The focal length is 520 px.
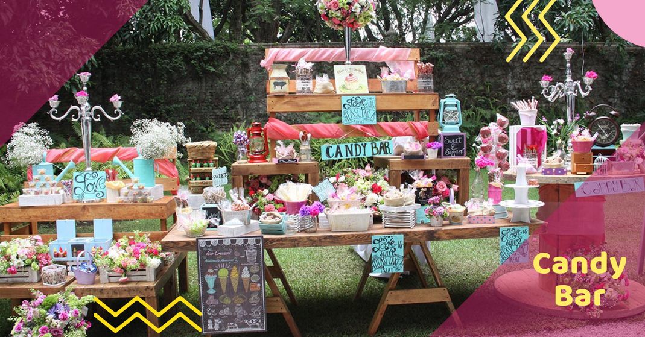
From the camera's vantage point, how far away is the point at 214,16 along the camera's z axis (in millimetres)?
13203

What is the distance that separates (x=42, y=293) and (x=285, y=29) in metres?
10.4

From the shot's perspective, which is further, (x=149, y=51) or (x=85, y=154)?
(x=149, y=51)

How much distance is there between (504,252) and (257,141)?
6.04 feet

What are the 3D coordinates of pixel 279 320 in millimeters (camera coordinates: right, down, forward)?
(-314, 1115, 3779)

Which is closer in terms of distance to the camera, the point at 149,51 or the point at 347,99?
the point at 347,99

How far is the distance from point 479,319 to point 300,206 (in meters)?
1.50

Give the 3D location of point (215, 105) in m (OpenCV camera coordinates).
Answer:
(-2.06, -1.21, 9.95)

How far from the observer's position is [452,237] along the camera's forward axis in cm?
322

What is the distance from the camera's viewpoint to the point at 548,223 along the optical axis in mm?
3750

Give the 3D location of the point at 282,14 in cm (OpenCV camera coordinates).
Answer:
(-97, -377, 1256)

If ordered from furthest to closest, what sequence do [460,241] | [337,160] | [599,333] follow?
[337,160] → [460,241] → [599,333]

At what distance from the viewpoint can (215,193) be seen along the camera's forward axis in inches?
136

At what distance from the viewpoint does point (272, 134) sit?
369cm

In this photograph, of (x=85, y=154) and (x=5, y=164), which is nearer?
(x=85, y=154)

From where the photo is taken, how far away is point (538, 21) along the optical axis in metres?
11.1

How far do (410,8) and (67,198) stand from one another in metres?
9.55

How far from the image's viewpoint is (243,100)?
9.95 metres

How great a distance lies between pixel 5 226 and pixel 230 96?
21.2 ft

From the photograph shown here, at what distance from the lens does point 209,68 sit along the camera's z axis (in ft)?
32.1

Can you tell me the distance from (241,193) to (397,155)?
4.44ft

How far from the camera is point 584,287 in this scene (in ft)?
11.9

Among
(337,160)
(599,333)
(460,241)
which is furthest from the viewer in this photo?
(337,160)
